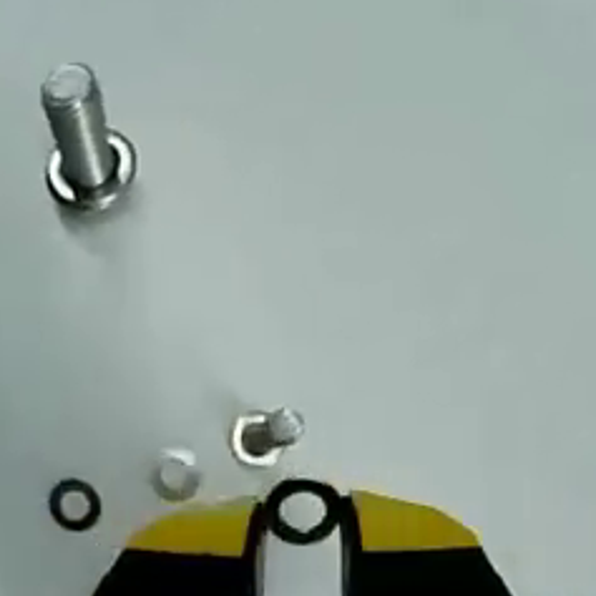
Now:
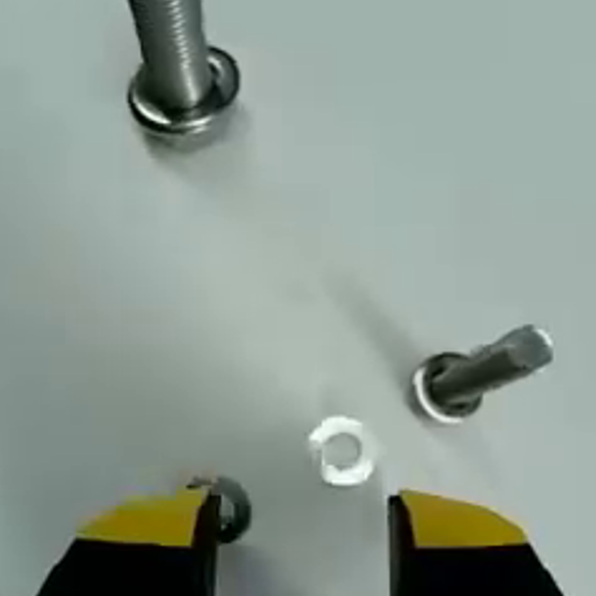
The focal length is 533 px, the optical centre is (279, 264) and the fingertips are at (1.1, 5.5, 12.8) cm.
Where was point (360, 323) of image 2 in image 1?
[204, 378]
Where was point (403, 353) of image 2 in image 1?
[230, 406]
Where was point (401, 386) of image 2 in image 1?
[224, 431]
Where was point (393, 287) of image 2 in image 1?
[232, 353]
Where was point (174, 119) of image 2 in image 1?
[81, 196]
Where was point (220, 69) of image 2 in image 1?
[121, 155]
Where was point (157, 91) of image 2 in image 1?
[68, 172]
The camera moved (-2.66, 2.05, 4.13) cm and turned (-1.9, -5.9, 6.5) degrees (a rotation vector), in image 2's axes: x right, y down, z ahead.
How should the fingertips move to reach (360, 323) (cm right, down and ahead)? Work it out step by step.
In image 1: (204, 378)
Lens distortion: small
Corrected for the turn = (204, 378) rotated by (1.9, 5.9, -6.5) degrees = (272, 363)
Disparity in x = 272 - 360 = -88 px
Pixels from centre = 272 - 279 = -7 px
Depth = (focal length * move right - pixels from centre * move ahead) / disparity = (533 * (-2.66) - (-7) * 4.13) / (-88) = (-1417.78 - (-28.91)) / (-88) = -1388.87 / (-88) = 15.8 cm
Right of the camera = (x - centre x) * depth / focal length = (360 - 279) * 15.8 / 533 = 2.4 cm
Down from the camera = (y - centre y) * depth / focal length = (323 - 264) * 15.8 / 533 = 1.7 cm
Offset = (right, down, depth) - fingertips = (2.4, 1.7, 15.8) - (1.1, 5.5, 12.8) = (1.3, -3.8, 3.0) cm
If I closed now, would that point be between the fingertips? no
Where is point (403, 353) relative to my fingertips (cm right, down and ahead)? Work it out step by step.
In image 1: (230, 406)
Lens distortion: small
Corrected for the turn = (230, 406) rotated by (1.9, 5.9, -6.5) degrees = (300, 388)
Disparity in x = 300 - 403 = -103 px
Pixels from centre = 300 - 279 = 21 px
Depth = (focal length * move right - pixels from centre * move ahead) / disparity = (533 * (-2.66) - 21 * 4.13) / (-103) = (-1417.78 - 86.73) / (-103) = -1504.51 / (-103) = 14.6 cm
Right of the camera = (x - centre x) * depth / focal length = (403 - 279) * 14.6 / 533 = 3.4 cm
Down from the camera = (y - centre y) * depth / focal length = (353 - 264) * 14.6 / 533 = 2.4 cm
Offset = (right, down, depth) - fingertips = (3.4, 2.4, 14.6) - (1.1, 5.5, 12.8) = (2.3, -3.1, 1.8) cm
If I closed now, would that point be between the fingertips? no
